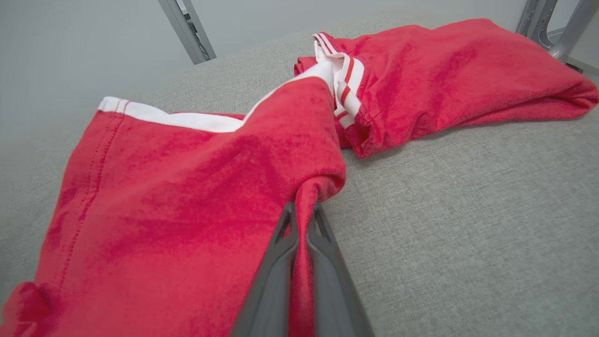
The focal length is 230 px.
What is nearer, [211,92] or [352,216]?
[352,216]

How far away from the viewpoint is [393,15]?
356 mm

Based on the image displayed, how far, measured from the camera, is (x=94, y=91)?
0.597m

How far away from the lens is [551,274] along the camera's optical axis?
9.7 cm

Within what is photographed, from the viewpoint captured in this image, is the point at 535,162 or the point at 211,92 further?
the point at 211,92

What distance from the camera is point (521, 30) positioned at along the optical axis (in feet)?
2.261

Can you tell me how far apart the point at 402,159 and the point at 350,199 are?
0.148 ft

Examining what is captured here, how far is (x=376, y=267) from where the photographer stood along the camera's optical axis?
0.114m

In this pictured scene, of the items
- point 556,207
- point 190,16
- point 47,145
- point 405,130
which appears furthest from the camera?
point 190,16

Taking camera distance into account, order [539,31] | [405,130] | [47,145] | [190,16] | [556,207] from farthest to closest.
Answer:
[539,31] > [190,16] > [47,145] > [405,130] > [556,207]

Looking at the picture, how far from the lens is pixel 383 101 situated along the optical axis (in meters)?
0.164

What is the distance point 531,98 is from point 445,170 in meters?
0.091

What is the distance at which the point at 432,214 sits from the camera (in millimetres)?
124

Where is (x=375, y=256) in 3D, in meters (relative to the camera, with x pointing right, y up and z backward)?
(0.039, -0.045, -0.118)

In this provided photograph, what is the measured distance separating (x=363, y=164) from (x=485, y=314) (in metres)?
0.096

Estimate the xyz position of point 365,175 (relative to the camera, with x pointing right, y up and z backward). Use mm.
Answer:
(43, -5, -149)

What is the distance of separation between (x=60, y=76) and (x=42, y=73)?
0.038m

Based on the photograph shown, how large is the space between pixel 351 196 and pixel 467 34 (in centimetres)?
18.0

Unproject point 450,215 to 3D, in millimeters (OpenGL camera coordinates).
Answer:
(81, -26, -122)

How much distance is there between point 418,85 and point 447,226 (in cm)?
10.4

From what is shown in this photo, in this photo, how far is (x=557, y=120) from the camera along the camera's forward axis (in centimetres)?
14.9

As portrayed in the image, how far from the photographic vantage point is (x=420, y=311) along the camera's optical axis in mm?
100

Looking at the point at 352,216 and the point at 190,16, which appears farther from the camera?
the point at 190,16
